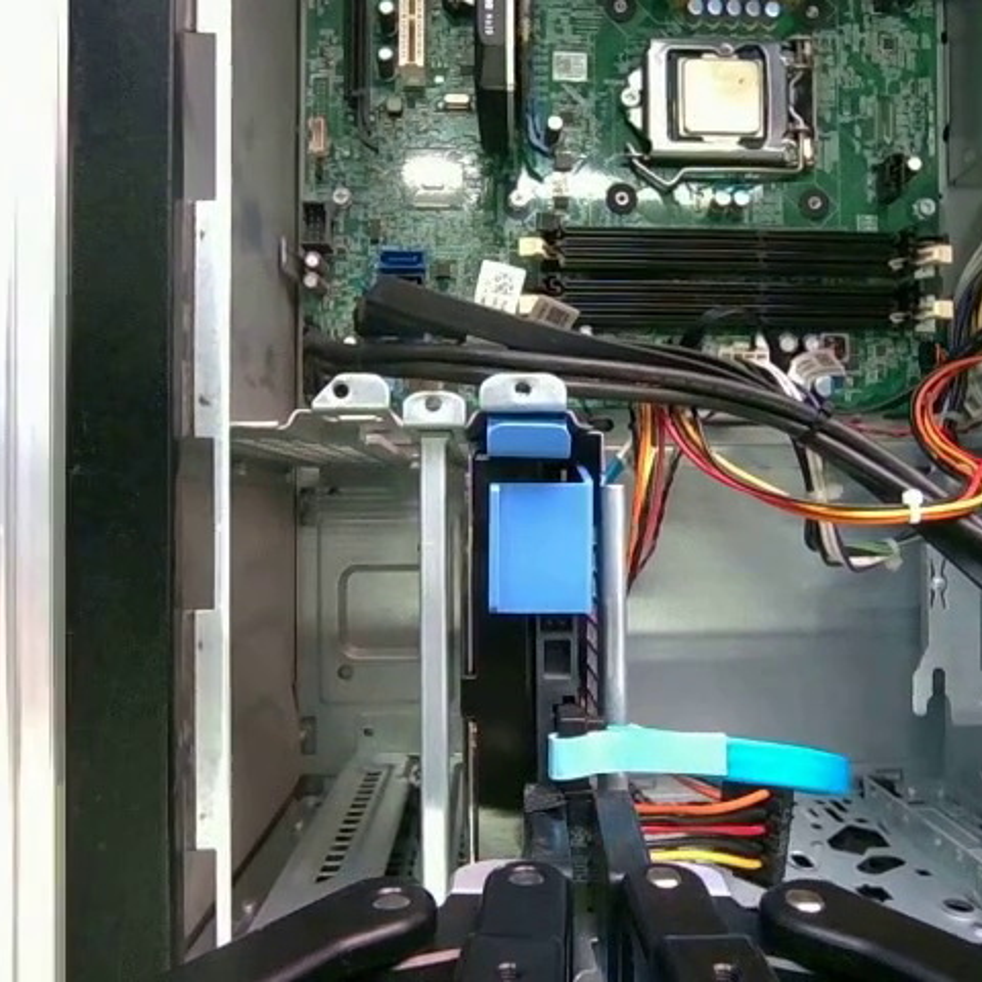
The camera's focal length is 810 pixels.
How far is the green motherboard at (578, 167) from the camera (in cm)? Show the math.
Physical size ~ 24.5 cm
Endpoints: (303, 167), (938, 167)
Size in pixels = 938 - 303 = 635 px
Depth = focal length * physical size / size in pixels = 810 * 24.5 / 635 = 31.3 cm
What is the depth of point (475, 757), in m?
0.166
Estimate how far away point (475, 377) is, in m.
0.238
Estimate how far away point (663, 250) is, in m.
0.300
